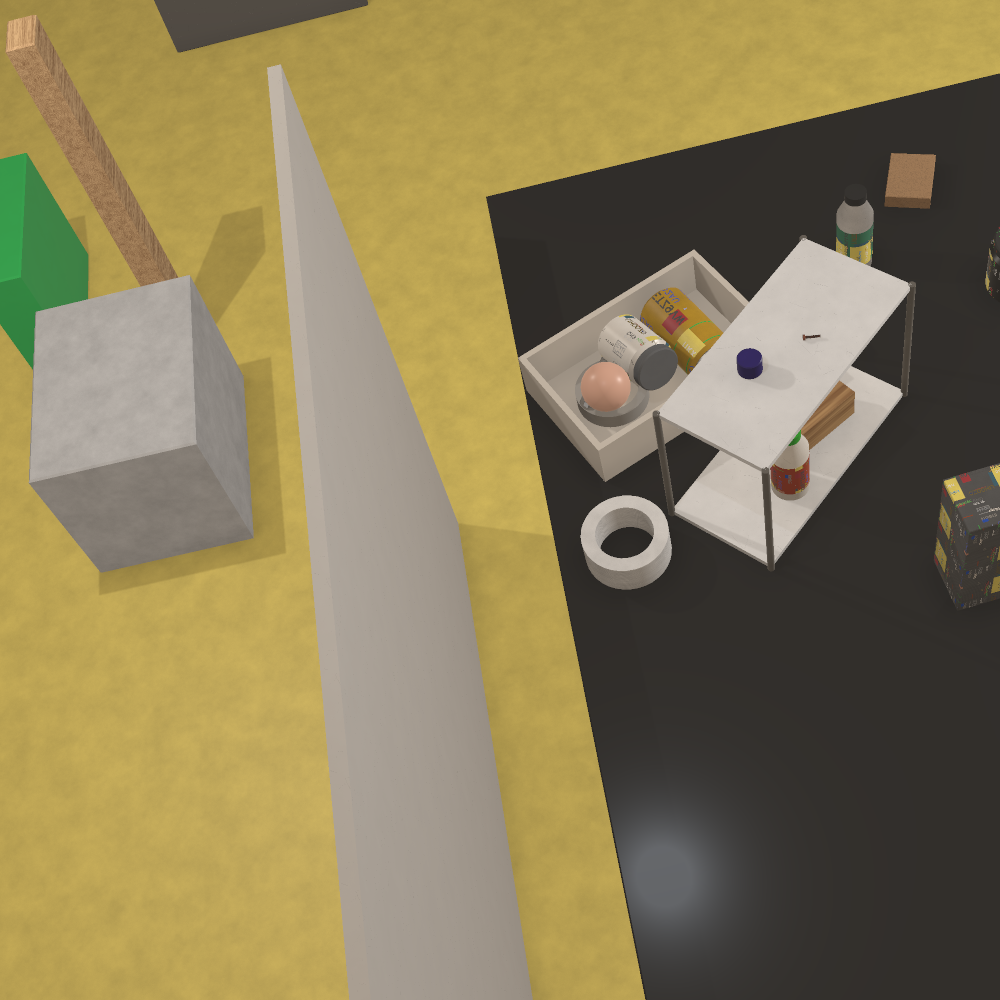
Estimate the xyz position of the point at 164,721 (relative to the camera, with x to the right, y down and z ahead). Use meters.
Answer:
(-0.670, 0.442, 2.995)

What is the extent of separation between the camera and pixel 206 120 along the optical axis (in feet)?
12.971

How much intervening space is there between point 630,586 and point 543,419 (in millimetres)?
305

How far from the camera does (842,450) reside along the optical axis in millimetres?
1977

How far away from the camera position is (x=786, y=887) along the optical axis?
1689mm

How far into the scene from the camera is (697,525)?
1.958 meters

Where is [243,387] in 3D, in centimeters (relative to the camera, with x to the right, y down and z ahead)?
(-58.5, -25.6, 341.8)

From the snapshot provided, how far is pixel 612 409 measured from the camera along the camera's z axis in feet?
6.552

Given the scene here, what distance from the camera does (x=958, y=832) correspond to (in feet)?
5.535

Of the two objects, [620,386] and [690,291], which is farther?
[690,291]

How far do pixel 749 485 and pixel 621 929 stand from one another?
1.000 meters

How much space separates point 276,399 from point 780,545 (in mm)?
1735

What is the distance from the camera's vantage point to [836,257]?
73.75 inches

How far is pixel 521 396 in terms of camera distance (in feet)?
10.737

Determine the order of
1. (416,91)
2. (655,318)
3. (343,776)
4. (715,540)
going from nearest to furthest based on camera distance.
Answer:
(343,776) → (715,540) → (655,318) → (416,91)

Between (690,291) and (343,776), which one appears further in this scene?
(690,291)

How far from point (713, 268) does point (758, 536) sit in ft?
1.338
